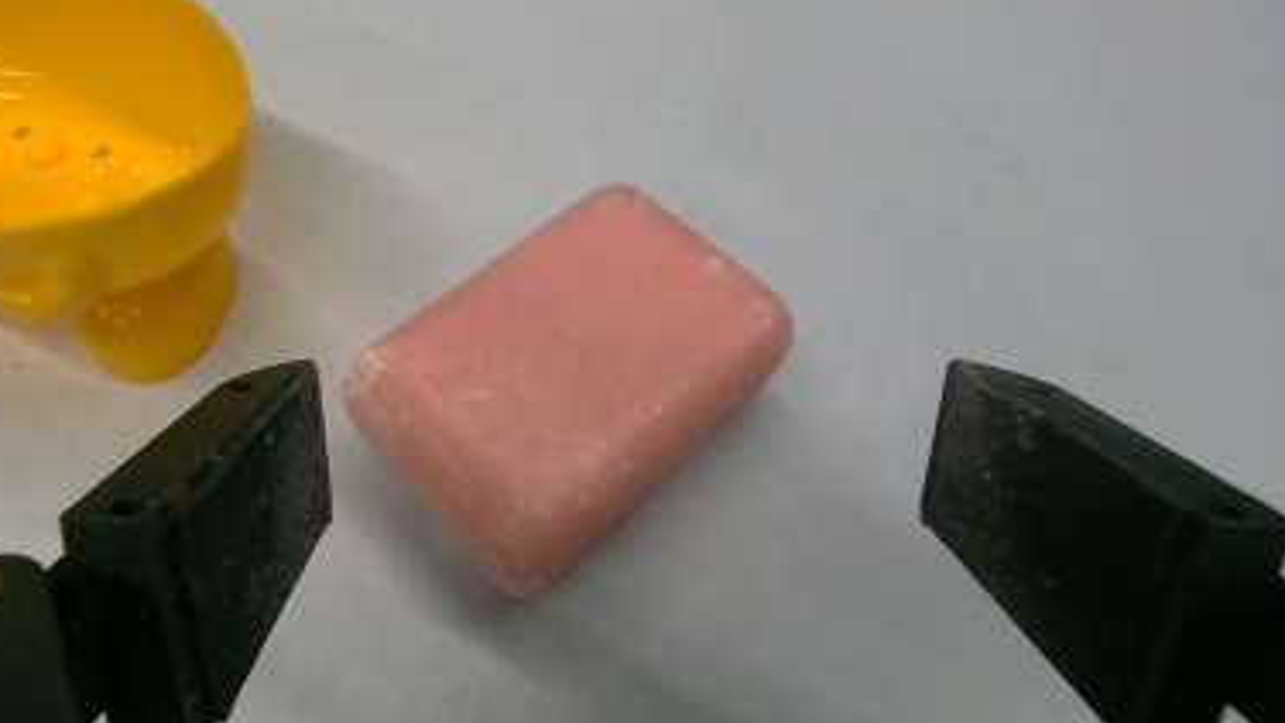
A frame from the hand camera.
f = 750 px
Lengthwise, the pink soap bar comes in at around 7cm.
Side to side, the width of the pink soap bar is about 5cm.
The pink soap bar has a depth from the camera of 13cm.
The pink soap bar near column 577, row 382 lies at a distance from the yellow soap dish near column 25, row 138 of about 14cm.
